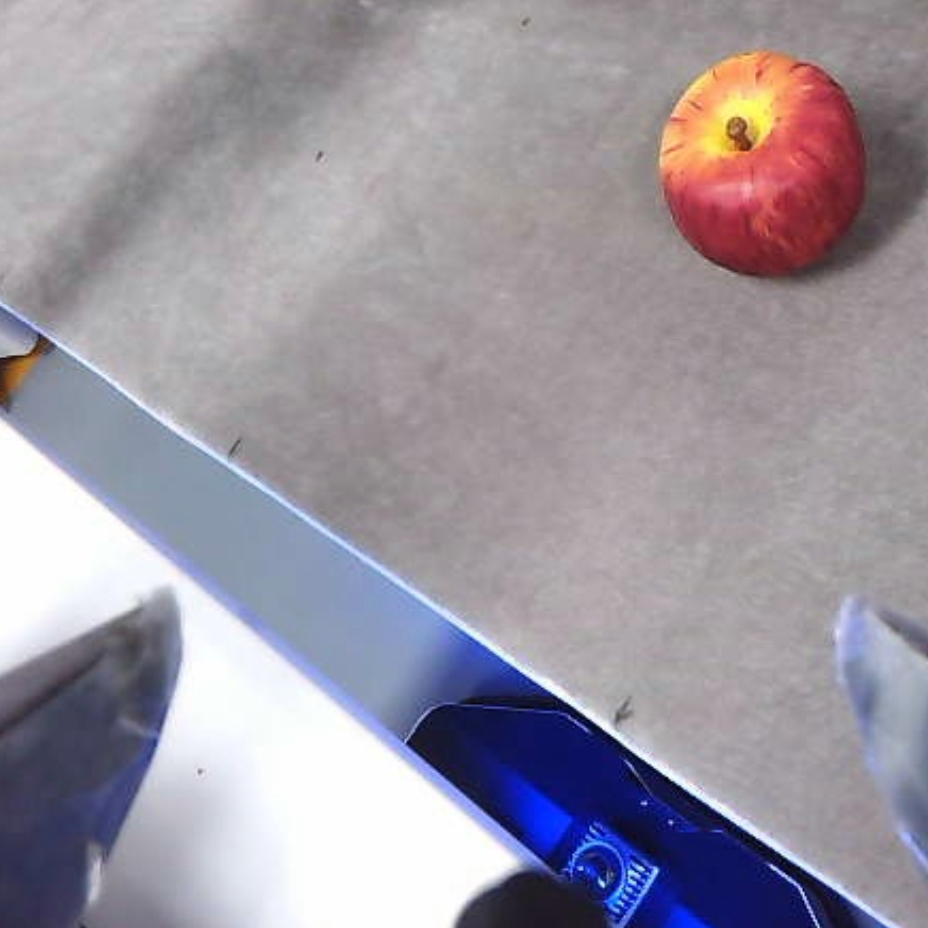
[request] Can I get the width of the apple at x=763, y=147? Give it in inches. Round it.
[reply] around 3 inches
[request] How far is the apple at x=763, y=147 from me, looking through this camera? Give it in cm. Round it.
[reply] around 32 centimeters
